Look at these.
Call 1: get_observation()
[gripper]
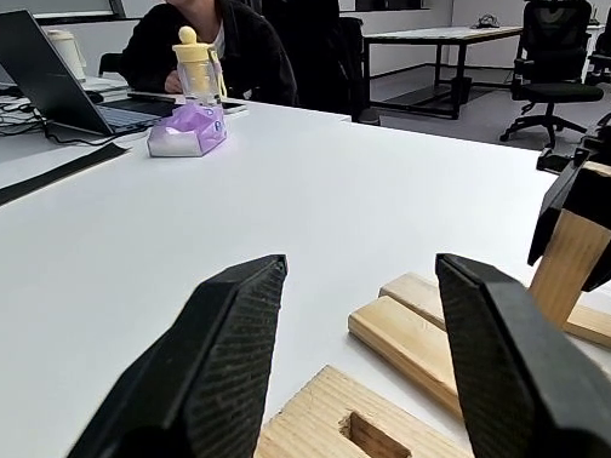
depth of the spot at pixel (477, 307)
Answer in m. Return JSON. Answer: {"value_m": 0.070}
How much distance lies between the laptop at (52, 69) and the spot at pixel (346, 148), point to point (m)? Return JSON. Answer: {"value_m": 0.567}
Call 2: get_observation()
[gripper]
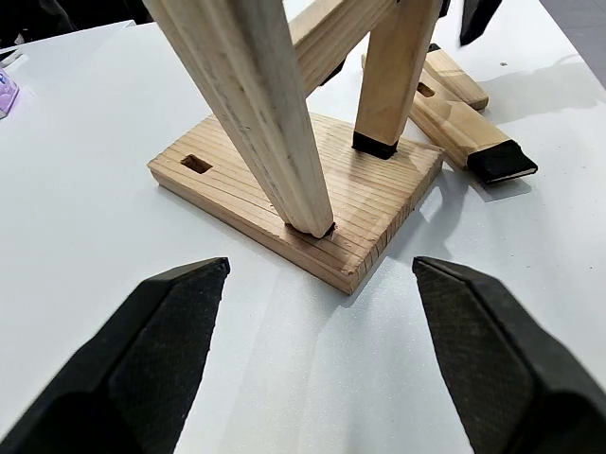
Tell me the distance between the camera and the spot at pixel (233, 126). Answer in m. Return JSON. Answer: {"value_m": 0.117}
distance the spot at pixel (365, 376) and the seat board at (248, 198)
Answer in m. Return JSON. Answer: {"value_m": 0.155}
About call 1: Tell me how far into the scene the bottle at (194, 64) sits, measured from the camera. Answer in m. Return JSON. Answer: {"value_m": 0.817}
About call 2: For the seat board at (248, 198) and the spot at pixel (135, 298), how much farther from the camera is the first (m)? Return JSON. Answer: {"value_m": 0.166}
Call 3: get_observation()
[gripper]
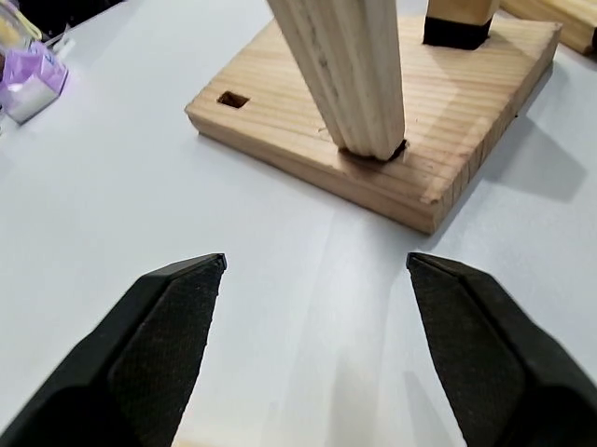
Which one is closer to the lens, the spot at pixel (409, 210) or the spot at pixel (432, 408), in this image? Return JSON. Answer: {"value": "spot at pixel (432, 408)"}
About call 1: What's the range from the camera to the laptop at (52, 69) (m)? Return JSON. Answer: {"value_m": 0.751}
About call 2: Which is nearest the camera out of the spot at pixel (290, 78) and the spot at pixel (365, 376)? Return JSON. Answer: {"value": "spot at pixel (290, 78)"}
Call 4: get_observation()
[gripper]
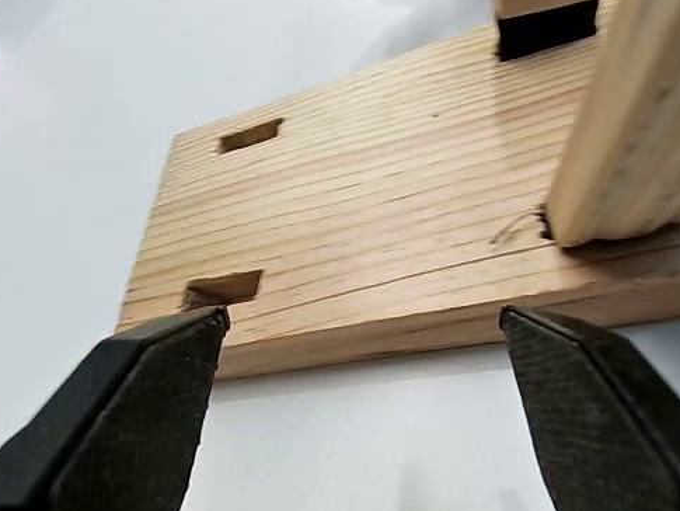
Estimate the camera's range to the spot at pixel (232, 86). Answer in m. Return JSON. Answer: {"value_m": 0.302}
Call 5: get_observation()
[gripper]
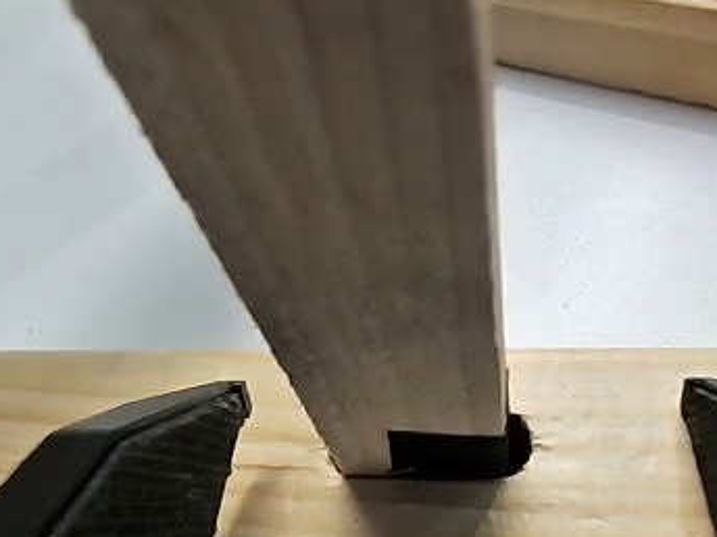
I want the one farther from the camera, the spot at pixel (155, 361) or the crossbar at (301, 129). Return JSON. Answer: {"value": "spot at pixel (155, 361)"}
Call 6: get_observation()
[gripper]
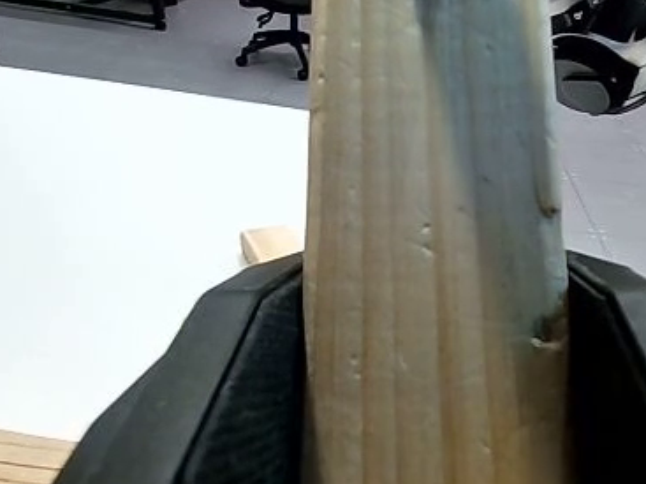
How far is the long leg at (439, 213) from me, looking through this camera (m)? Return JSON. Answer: {"value_m": 0.079}
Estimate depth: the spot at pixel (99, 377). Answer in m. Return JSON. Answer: {"value_m": 0.325}
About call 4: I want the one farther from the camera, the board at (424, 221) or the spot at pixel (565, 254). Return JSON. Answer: {"value": "board at (424, 221)"}
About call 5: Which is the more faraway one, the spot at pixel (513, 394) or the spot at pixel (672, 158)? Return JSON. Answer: {"value": "spot at pixel (672, 158)"}
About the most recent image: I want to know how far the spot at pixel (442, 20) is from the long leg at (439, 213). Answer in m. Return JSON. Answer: {"value_m": 0.032}
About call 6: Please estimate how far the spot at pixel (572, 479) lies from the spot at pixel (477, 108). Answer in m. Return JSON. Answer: {"value_m": 0.057}
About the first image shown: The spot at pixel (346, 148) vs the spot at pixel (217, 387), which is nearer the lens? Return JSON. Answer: {"value": "spot at pixel (217, 387)"}
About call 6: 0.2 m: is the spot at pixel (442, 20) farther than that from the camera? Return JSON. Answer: {"value": false}
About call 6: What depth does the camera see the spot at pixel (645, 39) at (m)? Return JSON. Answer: {"value_m": 0.310}
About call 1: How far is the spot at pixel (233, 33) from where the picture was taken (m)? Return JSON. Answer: {"value_m": 1.146}
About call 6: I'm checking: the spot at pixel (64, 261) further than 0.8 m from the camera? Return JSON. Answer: {"value": false}
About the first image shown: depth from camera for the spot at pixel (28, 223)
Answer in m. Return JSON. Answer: {"value_m": 0.483}
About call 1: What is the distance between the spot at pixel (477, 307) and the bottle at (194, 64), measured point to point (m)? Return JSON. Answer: {"value_m": 0.870}
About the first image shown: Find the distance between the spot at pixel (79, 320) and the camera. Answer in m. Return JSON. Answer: {"value_m": 0.319}
